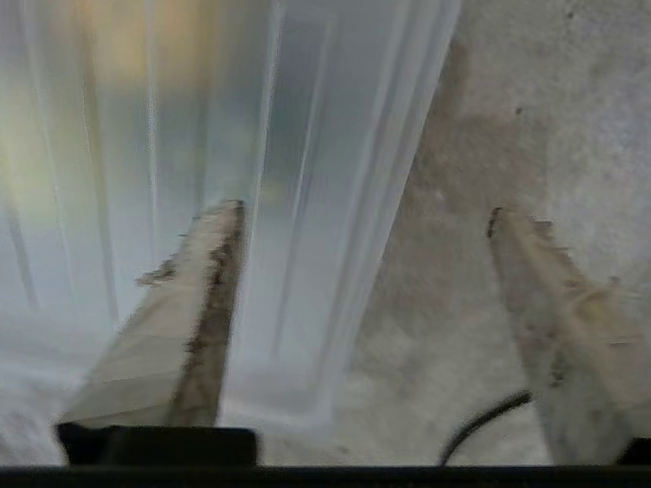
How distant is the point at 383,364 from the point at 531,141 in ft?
0.552

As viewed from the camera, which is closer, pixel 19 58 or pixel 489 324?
pixel 19 58

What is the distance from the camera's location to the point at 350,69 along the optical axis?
0.207 m

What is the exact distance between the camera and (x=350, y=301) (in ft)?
0.899

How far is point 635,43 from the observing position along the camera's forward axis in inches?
7.71

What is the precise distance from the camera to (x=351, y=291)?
0.887 ft

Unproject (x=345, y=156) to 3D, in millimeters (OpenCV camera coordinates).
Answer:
(11, -46, 229)

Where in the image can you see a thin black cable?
(485, 417)

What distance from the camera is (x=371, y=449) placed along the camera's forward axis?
1.131 feet

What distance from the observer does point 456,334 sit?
0.282 metres

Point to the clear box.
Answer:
(329,170)

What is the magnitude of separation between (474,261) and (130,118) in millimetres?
205

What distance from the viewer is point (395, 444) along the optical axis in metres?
0.340

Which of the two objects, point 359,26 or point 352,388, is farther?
point 352,388

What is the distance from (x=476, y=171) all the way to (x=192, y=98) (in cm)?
15.1

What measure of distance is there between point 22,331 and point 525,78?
35.1 cm

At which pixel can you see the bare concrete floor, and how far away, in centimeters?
(628, 122), 21.4 centimeters

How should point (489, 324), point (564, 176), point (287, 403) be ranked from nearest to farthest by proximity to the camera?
point (564, 176) < point (489, 324) < point (287, 403)

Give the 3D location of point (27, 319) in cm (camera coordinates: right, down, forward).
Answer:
(-20.5, 5.2, 30.2)

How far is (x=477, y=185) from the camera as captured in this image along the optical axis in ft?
0.760
